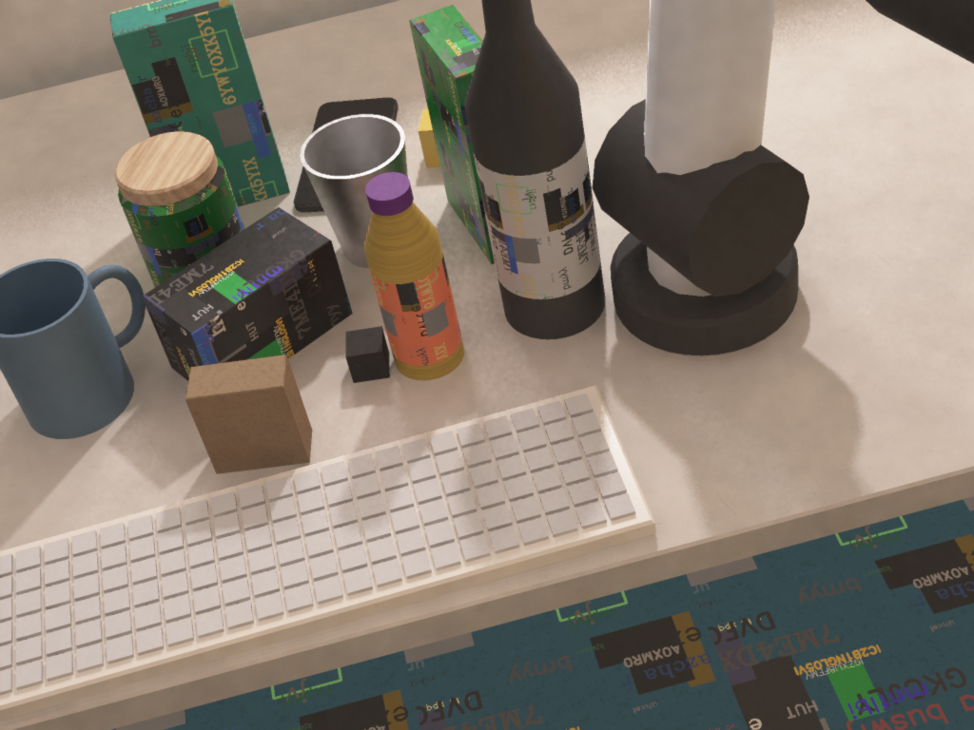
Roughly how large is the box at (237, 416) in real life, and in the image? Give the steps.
True size ≈ 7.3 cm
Endpoints: (195, 422), (303, 407)
Apparent size = √((303 − 195)² + (422 − 407)²) = 109 px
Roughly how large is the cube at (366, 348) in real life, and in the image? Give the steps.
True size ≈ 3.7 cm
Endpoints: (363, 328), (371, 379)
Apparent size = √((371 − 363)² + (379 − 328)²) = 52 px
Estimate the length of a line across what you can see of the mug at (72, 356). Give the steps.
True size ≈ 12.7 cm
Endpoints: (72, 262), (72, 437)
Apparent size = 437 − 262 = 175 px
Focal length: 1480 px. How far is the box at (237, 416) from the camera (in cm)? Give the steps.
Depth = focal length × true size / apparent size = 1480 × 7.3 / 109 = 99.1 cm
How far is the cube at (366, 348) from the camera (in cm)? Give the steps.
Depth = focal length × true size / apparent size = 1480 × 3.7 / 52 = 105.3 cm
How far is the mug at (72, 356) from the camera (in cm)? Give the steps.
Depth = focal length × true size / apparent size = 1480 × 12.7 / 175 = 107.4 cm
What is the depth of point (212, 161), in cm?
109.8
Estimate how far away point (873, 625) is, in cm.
186.9
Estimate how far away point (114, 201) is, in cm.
128.0
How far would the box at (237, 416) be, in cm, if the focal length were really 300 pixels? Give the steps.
Depth = focal length × true size / apparent size = 300 × 7.3 / 109 = 20.1 cm
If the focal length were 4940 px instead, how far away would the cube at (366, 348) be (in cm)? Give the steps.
Depth = focal length × true size / apparent size = 4940 × 3.7 / 52 = 351.5 cm
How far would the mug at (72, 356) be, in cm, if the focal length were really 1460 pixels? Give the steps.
Depth = focal length × true size / apparent size = 1460 × 12.7 / 175 = 106.0 cm
